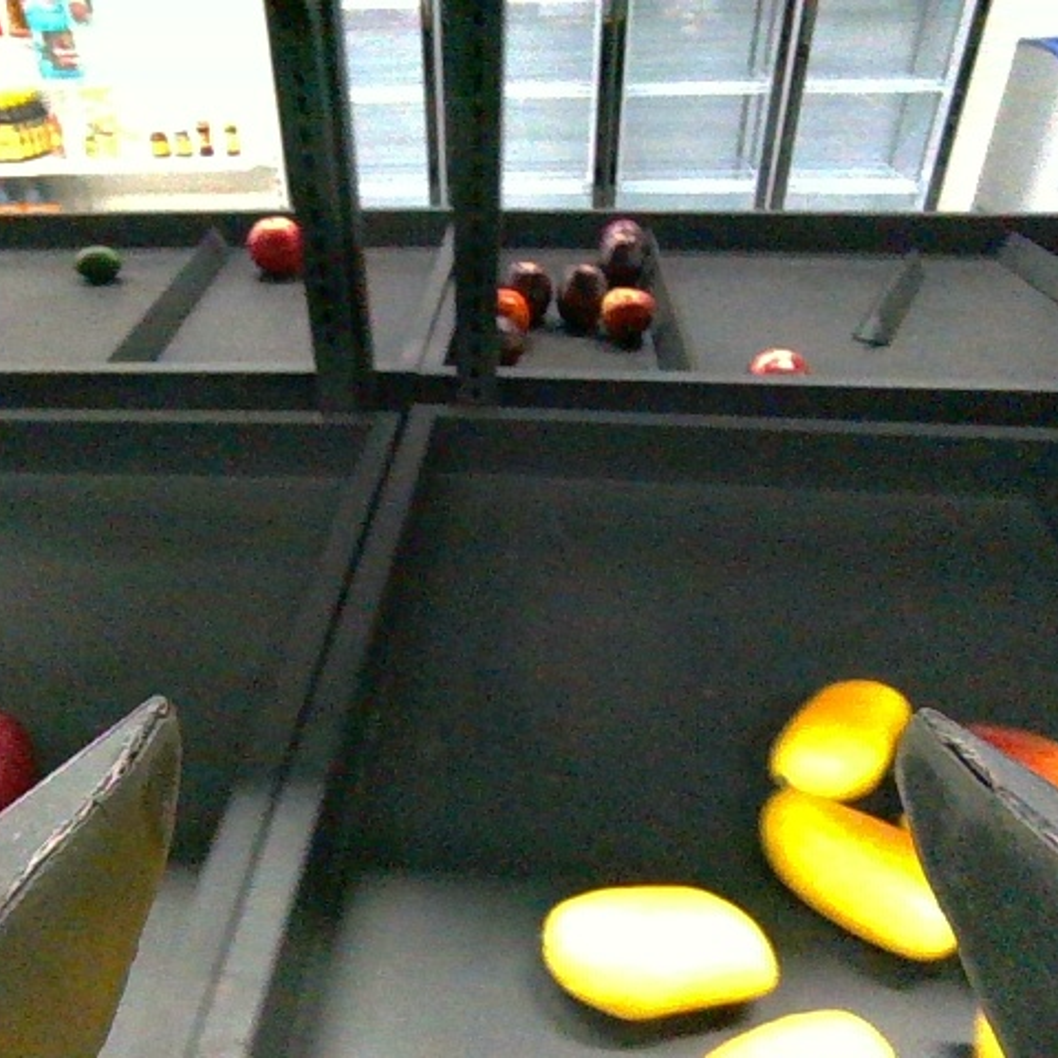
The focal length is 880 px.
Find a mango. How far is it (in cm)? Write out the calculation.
Pixel: (644, 953)
Opposite edges: (543, 953), (772, 953)
Apparent span = 772 - 543 = 229 px
Physical span ~ 11.7 cm
Distance = focal length * physical span / apparent span = 880 * 11.7 / 229 = 45.0 cm
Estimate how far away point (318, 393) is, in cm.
90.1
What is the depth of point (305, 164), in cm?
77.2
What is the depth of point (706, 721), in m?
0.638
